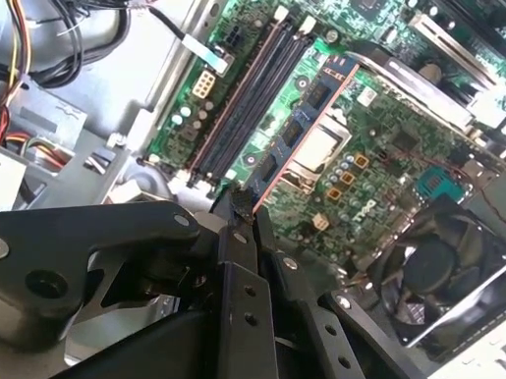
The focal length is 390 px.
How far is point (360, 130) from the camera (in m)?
0.331
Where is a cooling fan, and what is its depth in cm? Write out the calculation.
Position in the image: (444, 265)
Opposite edges: (391, 317), (479, 225)
Span in pixels = sqrt((479 - 391)**2 + (317 - 225)**2) = 127 px
Actual span ~ 9.0 cm
Depth = focal length * actual span / span in pixels = 390 * 9.0 / 127 = 27.6 cm
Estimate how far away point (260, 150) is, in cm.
34.0
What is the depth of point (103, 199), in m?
0.258
